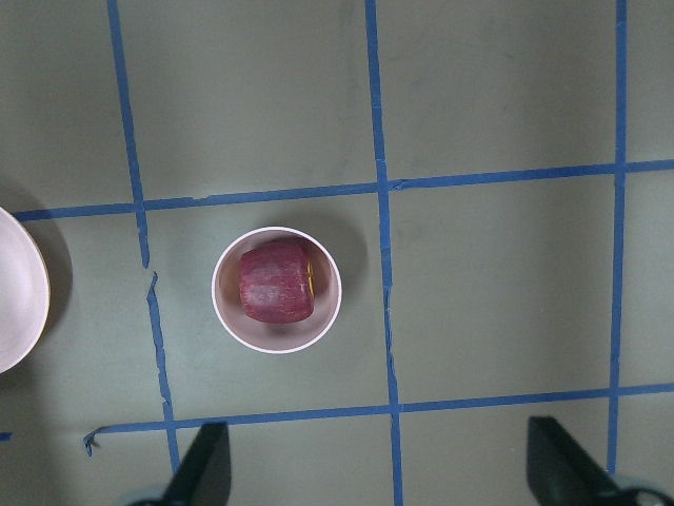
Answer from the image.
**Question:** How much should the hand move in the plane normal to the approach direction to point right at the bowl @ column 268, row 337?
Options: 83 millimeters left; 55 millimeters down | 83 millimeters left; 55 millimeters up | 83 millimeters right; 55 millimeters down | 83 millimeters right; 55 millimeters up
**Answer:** 83 millimeters left; 55 millimeters down

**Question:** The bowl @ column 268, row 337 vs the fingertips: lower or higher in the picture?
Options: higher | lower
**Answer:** higher

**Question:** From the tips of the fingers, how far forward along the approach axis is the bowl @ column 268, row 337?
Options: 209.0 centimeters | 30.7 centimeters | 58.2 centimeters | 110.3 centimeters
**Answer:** 30.7 centimeters

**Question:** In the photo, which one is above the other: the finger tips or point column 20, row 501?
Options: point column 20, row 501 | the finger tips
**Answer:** the finger tips

